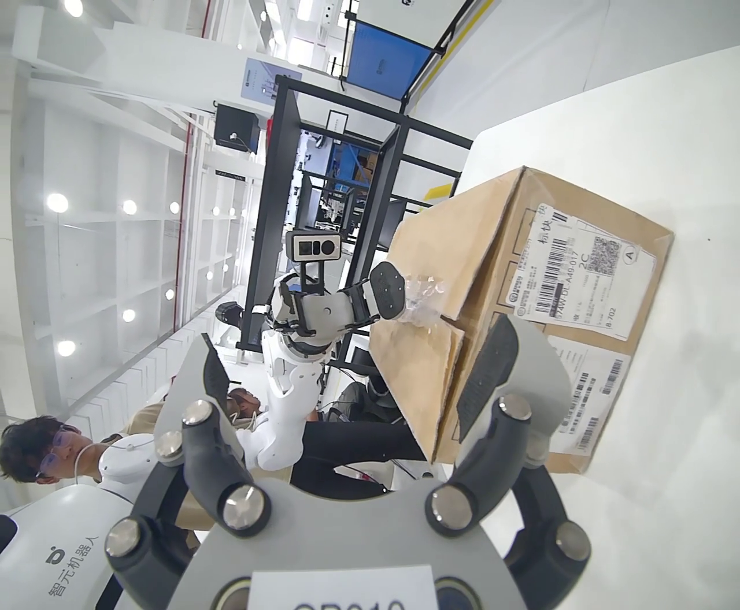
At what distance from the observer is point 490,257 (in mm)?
222

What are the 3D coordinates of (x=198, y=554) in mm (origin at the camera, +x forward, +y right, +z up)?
(50, -31, -49)

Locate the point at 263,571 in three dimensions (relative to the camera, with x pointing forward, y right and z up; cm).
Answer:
(4.7, -1.7, -4.9)

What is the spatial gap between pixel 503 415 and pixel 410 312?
0.873 feet

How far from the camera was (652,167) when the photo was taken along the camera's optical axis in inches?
9.16

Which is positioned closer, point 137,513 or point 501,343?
point 137,513

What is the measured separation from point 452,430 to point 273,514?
8.72 inches

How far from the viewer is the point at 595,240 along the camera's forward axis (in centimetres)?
21.6

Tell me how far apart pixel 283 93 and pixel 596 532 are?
3.209ft

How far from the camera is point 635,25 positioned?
2.825 feet

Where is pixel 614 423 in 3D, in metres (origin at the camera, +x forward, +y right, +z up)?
(0.243, 0.234, -0.116)

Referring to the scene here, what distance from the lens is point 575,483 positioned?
25.9 cm

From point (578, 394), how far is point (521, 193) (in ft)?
0.606

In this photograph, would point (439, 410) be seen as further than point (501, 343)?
Yes

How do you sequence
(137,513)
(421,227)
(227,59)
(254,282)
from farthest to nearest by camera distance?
(227,59)
(254,282)
(421,227)
(137,513)

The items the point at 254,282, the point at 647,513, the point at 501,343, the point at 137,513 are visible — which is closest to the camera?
the point at 137,513

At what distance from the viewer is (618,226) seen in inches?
8.50

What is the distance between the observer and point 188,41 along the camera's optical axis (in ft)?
9.351

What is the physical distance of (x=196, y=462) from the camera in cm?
6.5

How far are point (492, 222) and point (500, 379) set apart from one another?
0.571 ft

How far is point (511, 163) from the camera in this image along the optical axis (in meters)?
0.461

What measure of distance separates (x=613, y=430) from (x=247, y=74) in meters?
4.174

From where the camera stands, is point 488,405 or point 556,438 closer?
point 488,405
